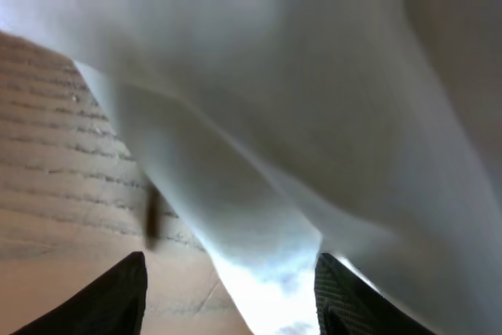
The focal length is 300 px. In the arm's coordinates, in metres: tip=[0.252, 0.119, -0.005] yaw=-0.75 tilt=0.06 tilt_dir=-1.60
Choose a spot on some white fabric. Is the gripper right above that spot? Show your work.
White fabric: at (297, 126)
Going straight down, the gripper lands at: (230, 254)
Gap right in the picture ≈ 0.018 m
Gap up in the picture ≈ 0.047 m
Picture right, in the arm's axes = (cos(yaw), sin(yaw)) = (cos(-0.75), sin(-0.75)) = (0.732, -0.682)
Picture up, in the arm's axes = (-sin(yaw), cos(yaw)) = (0.682, 0.732)
Move = gap right · picture right + gap up · picture up = 0.018 · (0.732, -0.682) + 0.047 · (0.682, 0.732) = (0.045, 0.022) m
New position = tip + move = (0.252, 0.119) + (0.045, 0.022) = (0.297, 0.141) m
Distance to move = √(0.045² + 0.022²) = 0.050 m
Lined up (within 0.02 m)? 0.050 ≥ 0.02, so no
